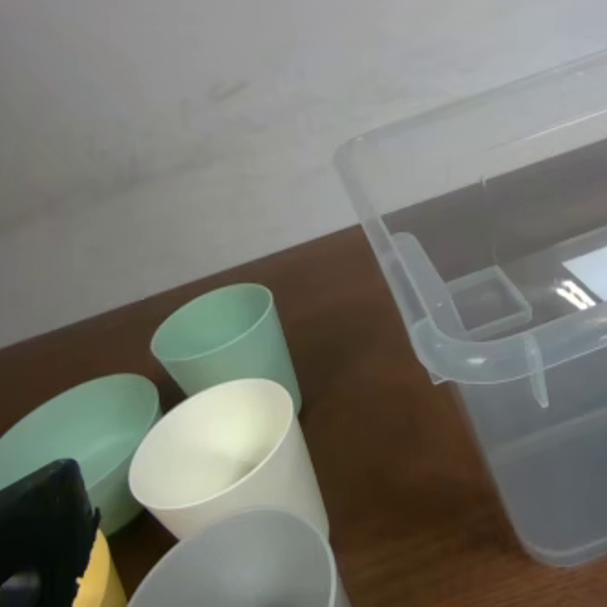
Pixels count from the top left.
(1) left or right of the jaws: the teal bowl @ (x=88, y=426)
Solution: left
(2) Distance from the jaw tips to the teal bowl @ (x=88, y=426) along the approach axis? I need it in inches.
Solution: 10.0
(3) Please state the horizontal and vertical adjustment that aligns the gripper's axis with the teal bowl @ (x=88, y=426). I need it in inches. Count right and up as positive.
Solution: -8.1, -8.0
